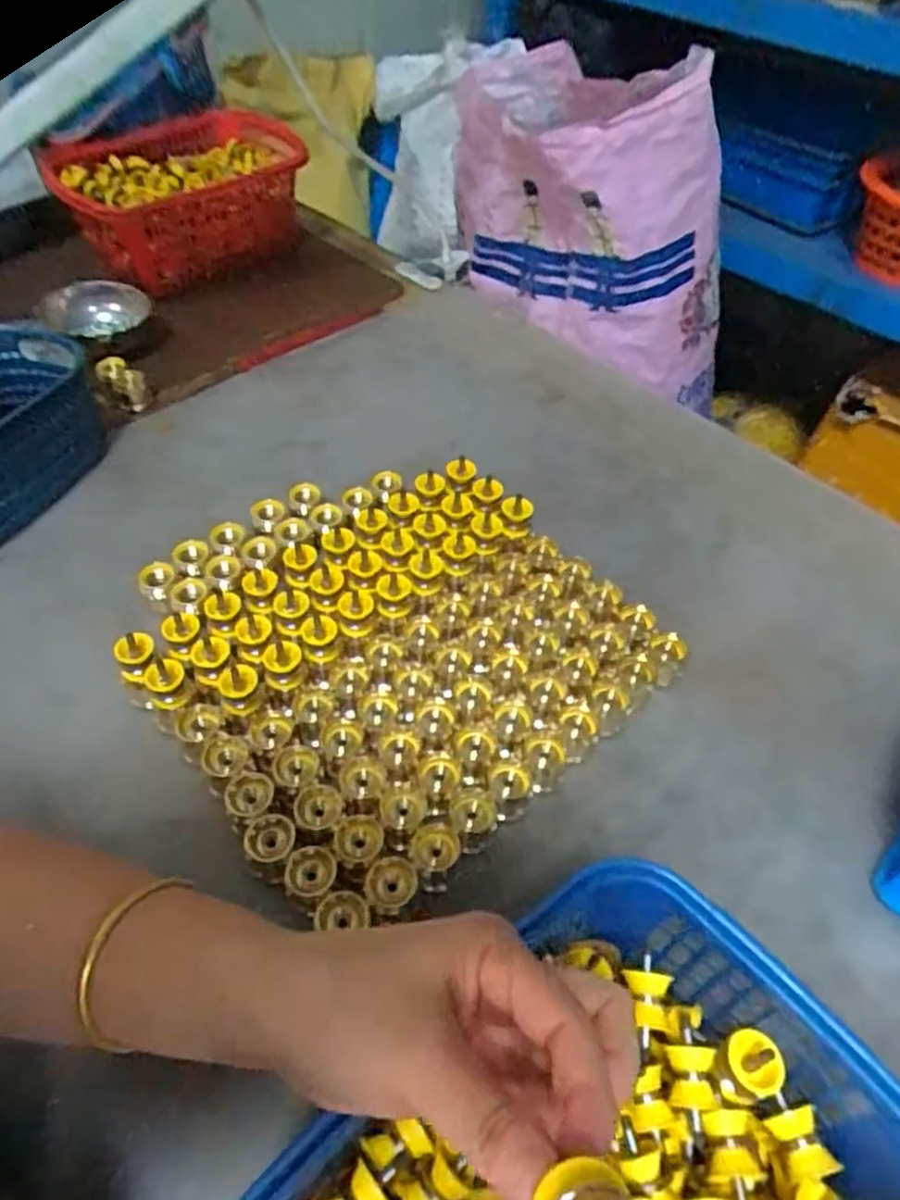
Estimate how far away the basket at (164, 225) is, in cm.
89.8
